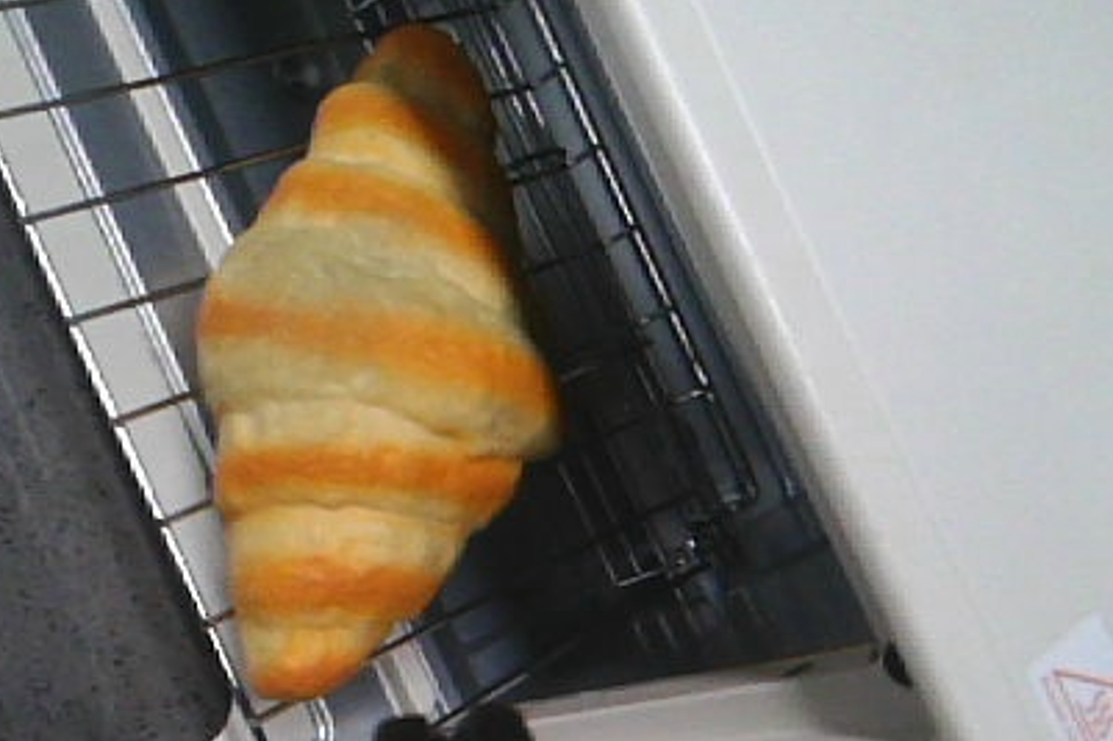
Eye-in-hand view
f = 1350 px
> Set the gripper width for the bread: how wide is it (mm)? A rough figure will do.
I'd put it at 66 mm.
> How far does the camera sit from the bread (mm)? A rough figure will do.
Roughly 267 mm.
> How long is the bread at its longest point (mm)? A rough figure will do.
My estimate is 120 mm.
